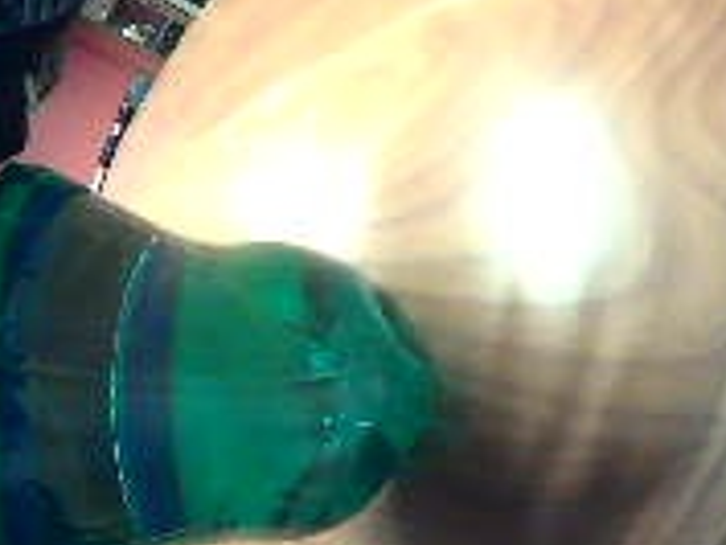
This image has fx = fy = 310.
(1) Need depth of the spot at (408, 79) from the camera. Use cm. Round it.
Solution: Its depth is about 9 centimeters.
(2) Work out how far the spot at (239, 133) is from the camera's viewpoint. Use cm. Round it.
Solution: Close to 17 centimeters.
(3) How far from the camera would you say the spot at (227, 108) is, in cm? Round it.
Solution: Around 20 centimeters.
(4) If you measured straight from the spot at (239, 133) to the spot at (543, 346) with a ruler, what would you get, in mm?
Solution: It comes to 187 millimeters.
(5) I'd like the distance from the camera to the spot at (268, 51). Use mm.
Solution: The camera is 173 millimeters from the spot at (268, 51).
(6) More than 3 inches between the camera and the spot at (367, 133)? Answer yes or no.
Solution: yes
